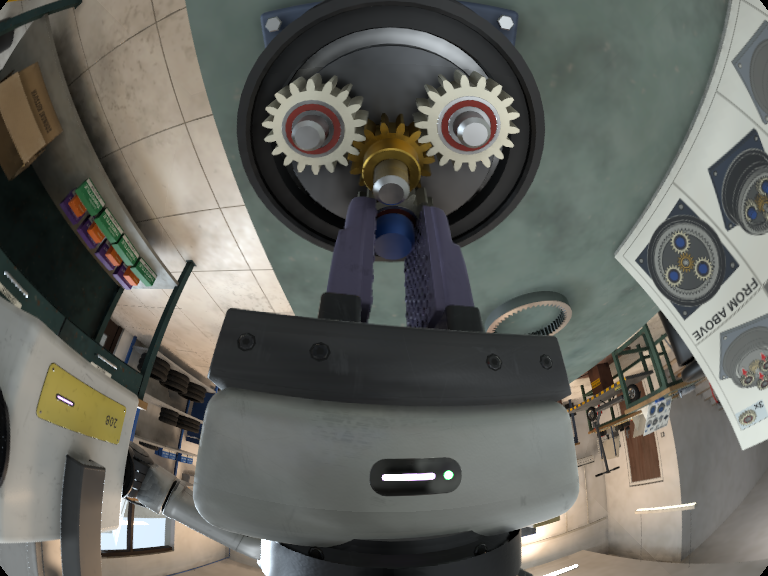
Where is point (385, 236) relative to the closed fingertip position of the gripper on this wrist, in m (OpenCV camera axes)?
(-0.003, 0.004, -0.013)

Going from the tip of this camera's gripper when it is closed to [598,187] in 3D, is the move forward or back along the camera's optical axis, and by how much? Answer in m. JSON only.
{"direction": "forward", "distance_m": 0.053}

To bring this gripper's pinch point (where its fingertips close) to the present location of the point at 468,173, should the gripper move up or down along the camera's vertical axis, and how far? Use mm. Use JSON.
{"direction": "up", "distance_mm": 27}

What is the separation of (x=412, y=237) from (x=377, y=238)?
0.048 ft

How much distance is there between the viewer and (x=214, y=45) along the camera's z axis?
107 mm

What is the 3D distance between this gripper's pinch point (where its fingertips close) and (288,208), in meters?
0.054

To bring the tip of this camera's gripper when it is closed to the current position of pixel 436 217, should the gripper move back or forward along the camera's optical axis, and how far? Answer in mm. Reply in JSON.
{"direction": "back", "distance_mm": 19}

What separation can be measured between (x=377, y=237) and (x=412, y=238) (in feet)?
0.048

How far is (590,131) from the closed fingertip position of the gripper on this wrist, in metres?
0.171

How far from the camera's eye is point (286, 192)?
0.416ft

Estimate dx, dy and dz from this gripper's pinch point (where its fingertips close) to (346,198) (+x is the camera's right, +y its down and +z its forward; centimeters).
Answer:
(-2.1, -1.8, 0.2)

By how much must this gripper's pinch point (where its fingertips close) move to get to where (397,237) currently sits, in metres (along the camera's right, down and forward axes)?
(0.002, 0.004, -0.013)

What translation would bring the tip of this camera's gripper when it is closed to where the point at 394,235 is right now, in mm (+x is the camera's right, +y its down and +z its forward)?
(1, 3, -14)

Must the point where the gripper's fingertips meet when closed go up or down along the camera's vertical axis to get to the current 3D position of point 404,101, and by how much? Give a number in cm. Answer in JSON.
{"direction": "up", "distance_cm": 4.6}

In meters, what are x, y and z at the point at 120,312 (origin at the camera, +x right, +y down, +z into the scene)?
(-2.693, 0.250, 2.032)

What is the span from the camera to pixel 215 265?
1.478 metres

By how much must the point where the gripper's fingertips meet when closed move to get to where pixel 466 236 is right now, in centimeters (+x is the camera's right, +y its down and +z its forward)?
(4.0, -0.2, 1.5)

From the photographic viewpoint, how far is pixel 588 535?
3.031 meters

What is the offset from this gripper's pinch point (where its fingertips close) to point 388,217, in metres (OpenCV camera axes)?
(-0.002, -0.005, -0.010)

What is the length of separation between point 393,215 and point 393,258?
0.019 meters
